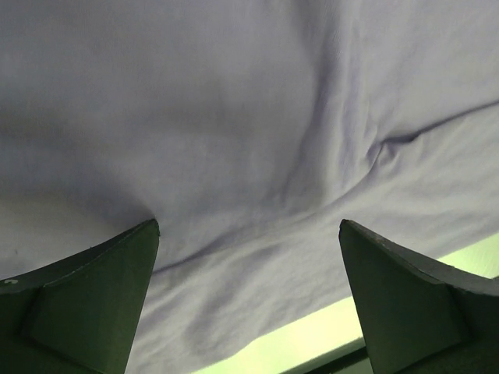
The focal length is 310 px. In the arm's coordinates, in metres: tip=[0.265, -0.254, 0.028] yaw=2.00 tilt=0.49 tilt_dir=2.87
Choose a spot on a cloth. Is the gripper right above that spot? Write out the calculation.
Cloth: pixel (248, 124)
Spot straight below the gripper: (239, 216)
Error right in the image ≈ 0.003 m
Error up in the image ≈ 0.049 m
Image right, in the arm's axes = (cos(yaw), sin(yaw)) = (cos(2.00), sin(2.00)) = (-0.416, 0.909)
Image up, in the arm's axes = (-sin(yaw), cos(yaw)) = (-0.909, -0.416)
Move = error right × image right + error up × image up = 0.003 × (-0.416, 0.909) + 0.049 × (-0.909, -0.416) = (-0.046, -0.018) m
Target = tip + move = (0.265, -0.254) + (-0.046, -0.018) = (0.219, -0.272) m
Length of the move = √((-0.046)² + (-0.018)²) = 0.049 m
Lined up (within 0.02 m)? 0.049 ≥ 0.02, so no
